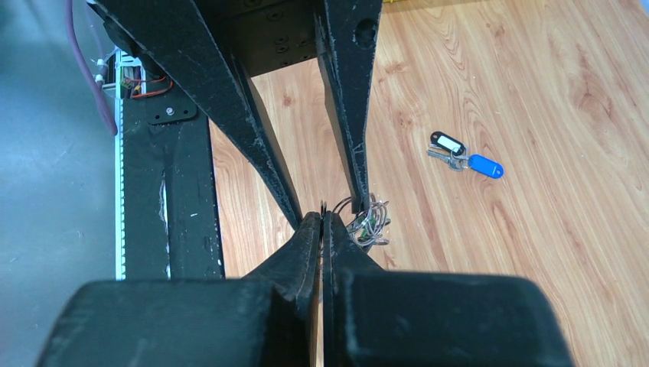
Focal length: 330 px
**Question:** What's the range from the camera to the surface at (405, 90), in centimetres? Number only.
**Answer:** 48.1

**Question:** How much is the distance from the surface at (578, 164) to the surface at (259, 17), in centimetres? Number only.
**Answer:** 49.7

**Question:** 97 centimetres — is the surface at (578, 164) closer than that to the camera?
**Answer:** yes

